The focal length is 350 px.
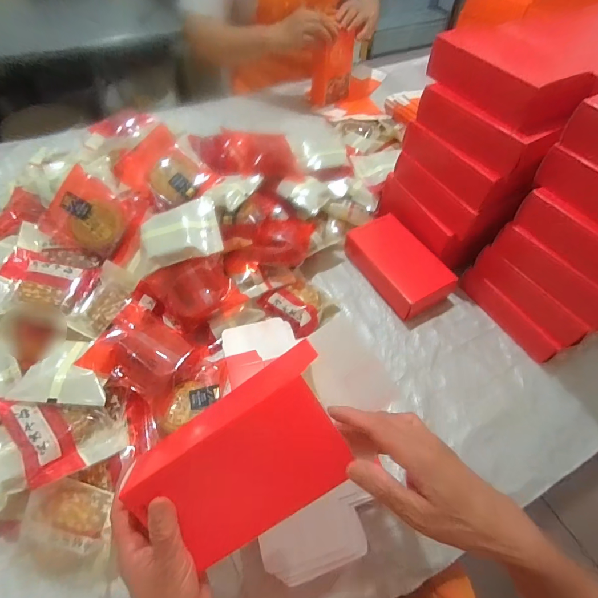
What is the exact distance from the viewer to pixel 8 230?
556mm

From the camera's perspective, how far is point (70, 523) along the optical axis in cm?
35.3

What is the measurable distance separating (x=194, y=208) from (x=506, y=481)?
0.566 m

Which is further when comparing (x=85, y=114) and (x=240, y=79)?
(x=85, y=114)

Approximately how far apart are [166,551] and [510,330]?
52.3 centimetres

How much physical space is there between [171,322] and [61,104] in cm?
154.8

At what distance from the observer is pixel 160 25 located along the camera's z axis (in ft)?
6.366

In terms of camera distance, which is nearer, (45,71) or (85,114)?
(45,71)

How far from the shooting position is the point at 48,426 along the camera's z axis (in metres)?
0.380

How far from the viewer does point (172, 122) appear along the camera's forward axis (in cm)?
84.6

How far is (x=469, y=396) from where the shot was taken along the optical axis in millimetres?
485

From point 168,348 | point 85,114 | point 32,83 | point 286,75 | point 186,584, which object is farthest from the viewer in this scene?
point 85,114

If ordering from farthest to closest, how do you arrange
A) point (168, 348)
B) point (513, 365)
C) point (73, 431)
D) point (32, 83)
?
point (32, 83), point (513, 365), point (168, 348), point (73, 431)

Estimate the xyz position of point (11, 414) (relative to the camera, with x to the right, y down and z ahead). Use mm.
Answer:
(-306, 123, 376)

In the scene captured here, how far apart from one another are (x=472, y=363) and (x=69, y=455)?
518 mm

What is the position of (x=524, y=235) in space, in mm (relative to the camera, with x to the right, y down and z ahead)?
(297, -84, 464)

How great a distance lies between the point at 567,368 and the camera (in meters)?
0.503

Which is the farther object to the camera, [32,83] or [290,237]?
[32,83]

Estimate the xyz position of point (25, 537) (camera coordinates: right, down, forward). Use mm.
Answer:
(-280, 244, 362)

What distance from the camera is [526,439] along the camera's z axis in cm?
47.8

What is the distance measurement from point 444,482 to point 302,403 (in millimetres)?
111

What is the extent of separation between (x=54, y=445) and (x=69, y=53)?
1.708 metres

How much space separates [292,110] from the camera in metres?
0.930
